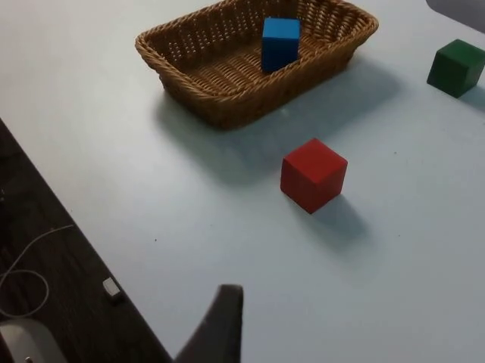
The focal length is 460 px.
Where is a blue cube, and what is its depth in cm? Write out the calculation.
Position in the image: (280, 44)
Endpoints: (262, 44), (298, 46)
Apparent span = sqrt((298 - 262)**2 + (46 - 44)**2) = 36 px
Physical span ~ 4.7 cm
Depth = focal length * physical span / apparent span = 460 * 4.7 / 36 = 60.1 cm
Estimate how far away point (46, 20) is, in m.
0.77
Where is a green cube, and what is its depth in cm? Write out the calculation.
Position in the image: (458, 63)
Endpoints: (445, 92), (468, 43)
Apparent span = sqrt((468 - 445)**2 + (92 - 43)**2) = 54 px
Physical span ~ 7.0 cm
Depth = focal length * physical span / apparent span = 460 * 7.0 / 54 = 59.6 cm
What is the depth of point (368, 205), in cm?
50.3
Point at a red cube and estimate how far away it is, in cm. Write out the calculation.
Position in the image: (314, 169)
Endpoints: (292, 199), (332, 150)
Apparent span = sqrt((332 - 292)**2 + (199 - 150)**2) = 63 px
Physical span ~ 6.7 cm
Depth = focal length * physical span / apparent span = 460 * 6.7 / 63 = 48.9 cm
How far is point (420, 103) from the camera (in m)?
0.62
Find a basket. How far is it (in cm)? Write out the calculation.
Position in the image: (204, 53)
Endpoints: (166, 89), (365, 12)
Apparent span = sqrt((365 - 166)**2 + (89 - 12)**2) = 213 px
Physical span ~ 29.5 cm
Depth = focal length * physical span / apparent span = 460 * 29.5 / 213 = 63.7 cm
